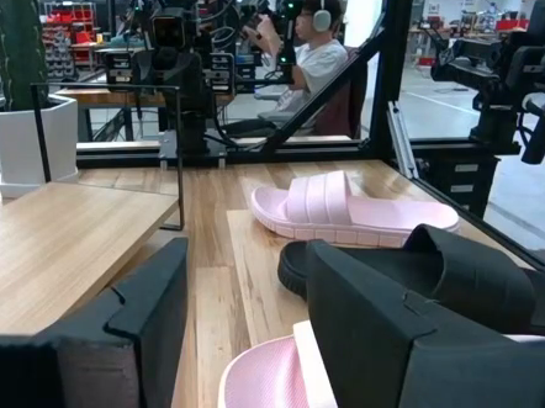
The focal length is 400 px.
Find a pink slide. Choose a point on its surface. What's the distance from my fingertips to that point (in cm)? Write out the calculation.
Where the fingertips would meet: pixel (254, 259), depth: about 11.0 cm
Pink slide: pixel (315, 211), depth: about 47.5 cm
Forward = object depth - fingertip depth = 47.5 - 11.0 = 36.5 cm
Right of the fingertips: about 10.6 cm
Down from the fingertips: about 0.7 cm
Total distance = sqrt(forward^2 + right^2 + down^2) = sqrt(36.5^2 + 10.6^2 + 0.7^2) = 38.0 cm
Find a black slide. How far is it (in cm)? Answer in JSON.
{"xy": [517, 298], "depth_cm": 30.9}
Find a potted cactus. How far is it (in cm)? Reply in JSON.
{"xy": [5, 114], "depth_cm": 55.8}
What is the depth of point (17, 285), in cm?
34.7
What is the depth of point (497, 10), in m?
3.999
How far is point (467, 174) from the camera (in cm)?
81.2
